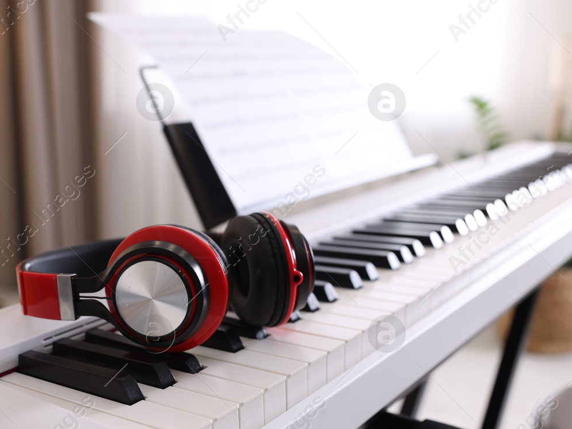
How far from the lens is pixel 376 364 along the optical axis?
672 mm

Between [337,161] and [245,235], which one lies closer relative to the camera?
[245,235]

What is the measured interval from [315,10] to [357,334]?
8.53 feet

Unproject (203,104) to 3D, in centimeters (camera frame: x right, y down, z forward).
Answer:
(-11, -14, 92)

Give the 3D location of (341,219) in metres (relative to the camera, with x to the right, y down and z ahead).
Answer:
(0.08, 0.01, 1.08)

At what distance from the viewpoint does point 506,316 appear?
2.76 meters

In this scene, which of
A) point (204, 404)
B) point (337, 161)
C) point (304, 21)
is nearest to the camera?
point (204, 404)

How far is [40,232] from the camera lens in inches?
132

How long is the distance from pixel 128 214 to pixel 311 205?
0.88 m

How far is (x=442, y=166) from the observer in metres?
1.57

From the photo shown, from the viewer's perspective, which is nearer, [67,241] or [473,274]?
[473,274]

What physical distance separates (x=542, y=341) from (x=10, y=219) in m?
2.42

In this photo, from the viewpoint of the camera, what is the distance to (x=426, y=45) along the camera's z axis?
3143mm

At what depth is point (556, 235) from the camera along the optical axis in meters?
1.12

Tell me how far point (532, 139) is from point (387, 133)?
2.22 meters

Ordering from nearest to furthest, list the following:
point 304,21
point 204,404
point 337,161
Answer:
point 204,404
point 337,161
point 304,21

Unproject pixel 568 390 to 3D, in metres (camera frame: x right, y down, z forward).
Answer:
(0.44, 0.28, 1.13)

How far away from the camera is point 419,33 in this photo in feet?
10.3

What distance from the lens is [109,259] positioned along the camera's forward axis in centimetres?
74

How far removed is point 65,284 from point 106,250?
0.15 m

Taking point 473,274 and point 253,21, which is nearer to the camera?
point 473,274

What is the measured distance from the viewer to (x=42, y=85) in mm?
3218

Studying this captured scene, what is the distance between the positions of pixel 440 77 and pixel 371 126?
209 cm
